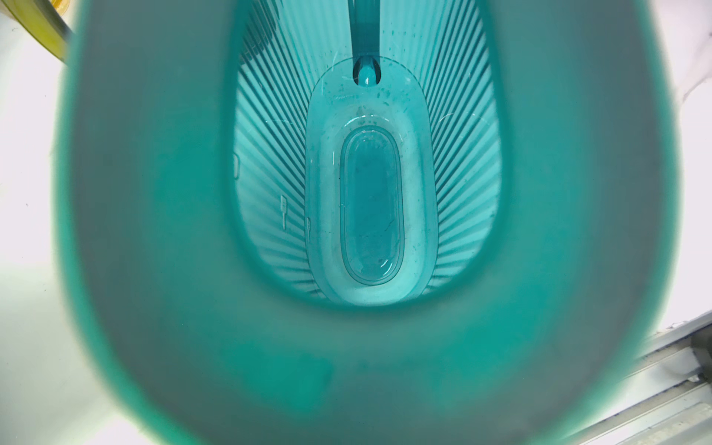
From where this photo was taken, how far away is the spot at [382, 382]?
Around 0.080 meters.
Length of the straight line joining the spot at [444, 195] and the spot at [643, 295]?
Around 0.114 meters.
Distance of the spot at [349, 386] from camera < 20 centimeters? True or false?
True.
